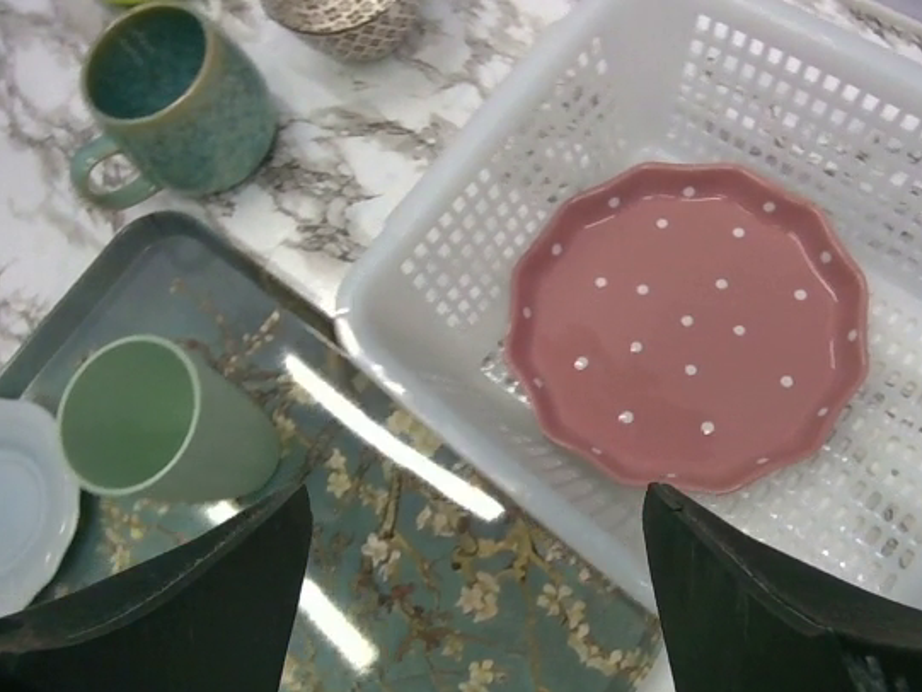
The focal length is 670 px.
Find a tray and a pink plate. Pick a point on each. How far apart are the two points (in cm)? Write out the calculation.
Tray: pixel (466, 657), depth: about 36.9 cm
Pink plate: pixel (685, 345), depth: about 37.8 cm
Offset across the image: about 21.3 cm
Depth offset = 37.8 - 36.9 = 0.9 cm
Straight-line distance = sqrt(offset across the image^2 + depth offset^2) = sqrt(21.3^2 + 0.9^2) = 21.3 cm
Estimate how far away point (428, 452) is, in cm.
40.2
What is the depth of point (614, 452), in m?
0.368
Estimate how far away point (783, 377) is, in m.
0.363
